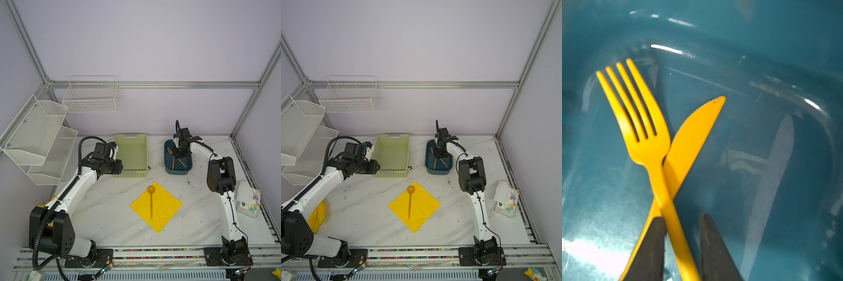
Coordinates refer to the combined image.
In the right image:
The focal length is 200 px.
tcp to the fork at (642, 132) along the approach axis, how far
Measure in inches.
0.8 inches forward.
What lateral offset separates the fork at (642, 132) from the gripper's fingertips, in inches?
About 0.6 inches left.
